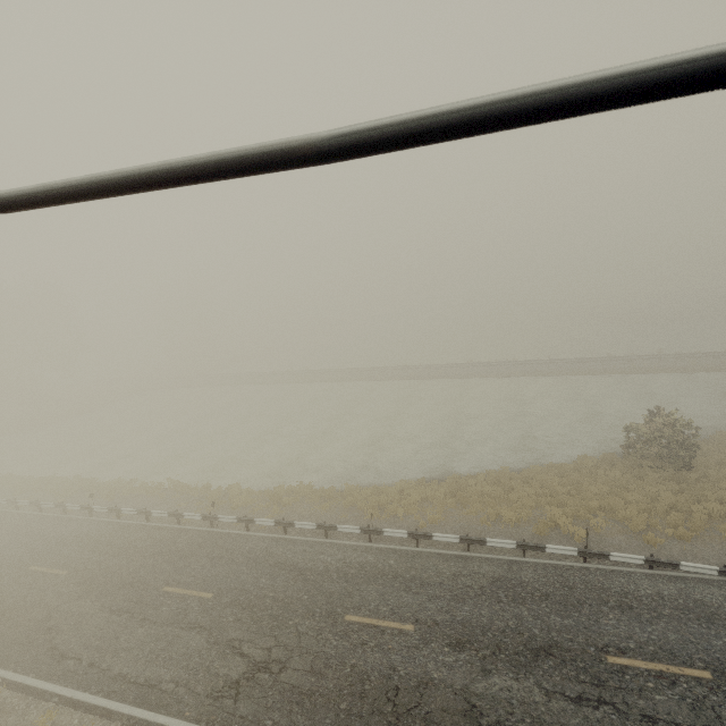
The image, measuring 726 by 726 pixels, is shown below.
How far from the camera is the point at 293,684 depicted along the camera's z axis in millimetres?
9945

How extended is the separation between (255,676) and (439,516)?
9.34m

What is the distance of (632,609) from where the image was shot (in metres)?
11.0

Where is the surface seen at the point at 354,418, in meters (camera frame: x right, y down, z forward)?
(-0.79, 5.11, 33.72)

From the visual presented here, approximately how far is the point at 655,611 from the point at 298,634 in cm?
1078

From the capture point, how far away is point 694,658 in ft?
30.9

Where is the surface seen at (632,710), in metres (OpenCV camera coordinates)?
(6.29, 8.12, 8.48)

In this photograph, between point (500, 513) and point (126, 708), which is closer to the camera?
point (126, 708)

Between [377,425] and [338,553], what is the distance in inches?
640

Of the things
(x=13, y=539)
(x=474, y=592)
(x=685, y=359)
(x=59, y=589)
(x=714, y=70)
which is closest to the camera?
(x=714, y=70)

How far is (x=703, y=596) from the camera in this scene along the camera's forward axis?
440 inches

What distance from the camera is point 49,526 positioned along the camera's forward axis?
19.3 m

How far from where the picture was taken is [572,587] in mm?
12023

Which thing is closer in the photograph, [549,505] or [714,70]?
[714,70]

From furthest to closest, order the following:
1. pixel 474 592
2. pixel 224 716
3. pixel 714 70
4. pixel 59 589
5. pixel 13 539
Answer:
pixel 13 539 > pixel 59 589 > pixel 474 592 > pixel 224 716 > pixel 714 70

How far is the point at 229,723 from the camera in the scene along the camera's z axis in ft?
30.3

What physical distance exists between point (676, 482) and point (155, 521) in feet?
85.4

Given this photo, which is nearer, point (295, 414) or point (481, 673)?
point (481, 673)
